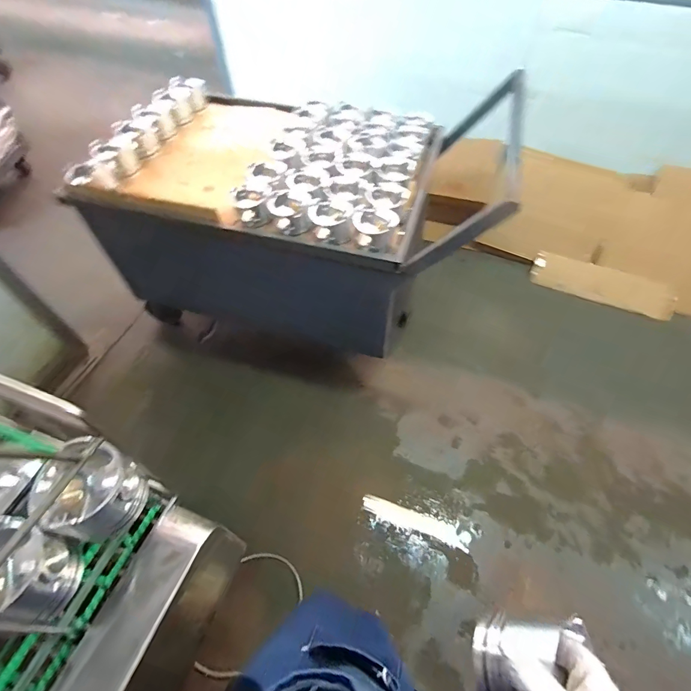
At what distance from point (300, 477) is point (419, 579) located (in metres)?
0.552

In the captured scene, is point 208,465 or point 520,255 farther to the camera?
point 520,255

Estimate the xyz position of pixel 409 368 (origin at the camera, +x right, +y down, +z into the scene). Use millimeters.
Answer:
(254, 89, 1526)

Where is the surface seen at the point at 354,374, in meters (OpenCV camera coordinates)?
(0.036, 0.114, 1.550)

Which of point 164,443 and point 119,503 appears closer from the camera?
point 119,503

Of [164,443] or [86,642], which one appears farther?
[164,443]

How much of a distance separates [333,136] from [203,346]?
3.233 ft

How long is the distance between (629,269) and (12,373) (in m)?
2.622

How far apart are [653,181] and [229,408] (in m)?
2.033

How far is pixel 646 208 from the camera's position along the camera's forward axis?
1646 millimetres

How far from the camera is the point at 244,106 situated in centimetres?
138.8

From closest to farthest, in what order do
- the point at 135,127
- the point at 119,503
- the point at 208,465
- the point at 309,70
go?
the point at 119,503 < the point at 135,127 < the point at 208,465 < the point at 309,70

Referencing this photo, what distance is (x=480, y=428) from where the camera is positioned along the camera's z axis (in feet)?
4.779

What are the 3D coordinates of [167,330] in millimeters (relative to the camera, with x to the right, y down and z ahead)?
(-755, -65, 1668)

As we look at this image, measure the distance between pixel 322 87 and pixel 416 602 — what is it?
2418 mm

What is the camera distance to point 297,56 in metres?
2.022

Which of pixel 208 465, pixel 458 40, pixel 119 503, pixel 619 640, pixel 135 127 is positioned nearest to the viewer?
pixel 119 503

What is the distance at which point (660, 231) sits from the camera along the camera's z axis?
5.499 ft

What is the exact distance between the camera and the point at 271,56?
80.11 inches

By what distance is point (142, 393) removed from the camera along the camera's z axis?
5.340 ft

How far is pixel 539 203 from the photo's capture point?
1659 millimetres

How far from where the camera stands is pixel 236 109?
1373 mm

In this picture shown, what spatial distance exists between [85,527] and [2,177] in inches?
97.43
